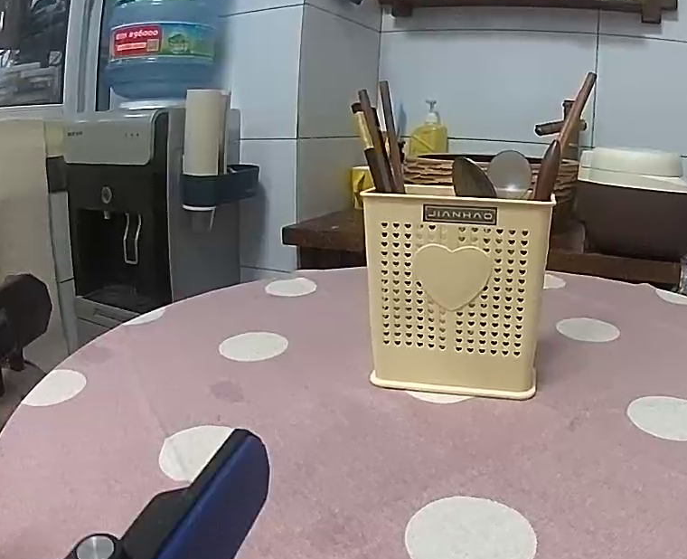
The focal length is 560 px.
[INFO] nearer item, the spot at (x=321, y=59) vs the spot at (x=174, y=405): spot at (x=174, y=405)
[INFO] distant one of the spot at (x=516, y=250), the spot at (x=310, y=364): spot at (x=310, y=364)
[INFO] the spot at (x=652, y=119) observed depth (m): 1.19
[INFO] the spot at (x=200, y=298) camera range (m): 0.69
[INFO] line length the spot at (x=321, y=59) to the spot at (x=310, y=364) (m): 0.93
[INFO] the spot at (x=143, y=486) distance from lens (m): 0.32
[INFO] dist the spot at (x=200, y=298) to the spot at (x=516, y=250) (m): 0.44
